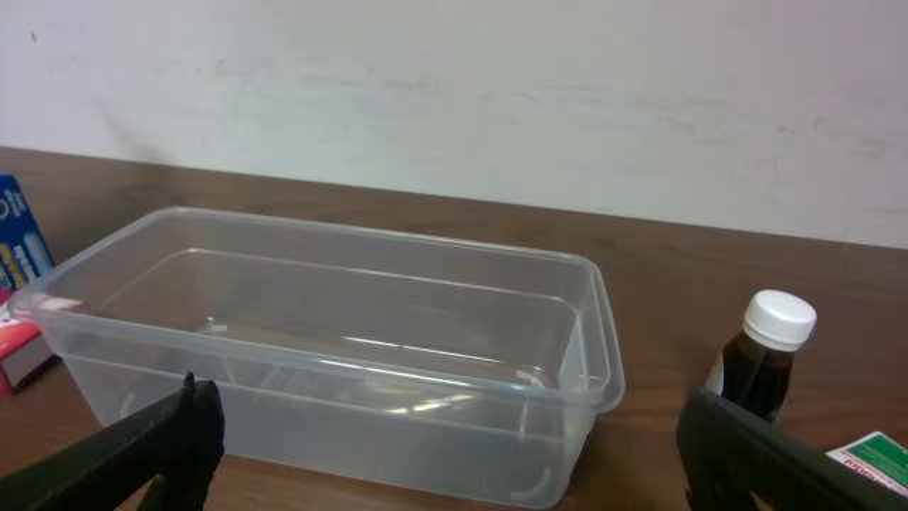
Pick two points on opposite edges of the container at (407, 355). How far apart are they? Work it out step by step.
Physical size ≈ 15.2 cm
Endpoints: (301, 465), (333, 225)
Apparent size = √((333 - 301)² + (465 - 225)²) = 242 px
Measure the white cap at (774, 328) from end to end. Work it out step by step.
Physical size ≈ 3.2 cm
Endpoints: (766, 346), (791, 295)
Apparent size = √((791 - 766)² + (346 - 295)²) = 57 px
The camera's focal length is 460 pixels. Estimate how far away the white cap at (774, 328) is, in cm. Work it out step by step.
Depth = focal length · physical size / apparent size = 460 · 3.2 / 57 = 25.8 cm
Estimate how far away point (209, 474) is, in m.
0.091
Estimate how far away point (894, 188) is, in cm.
53.7
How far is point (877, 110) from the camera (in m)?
0.505
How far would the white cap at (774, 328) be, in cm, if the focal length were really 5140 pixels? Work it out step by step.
Depth = focal length · physical size / apparent size = 5140 · 3.2 / 57 = 288.6 cm
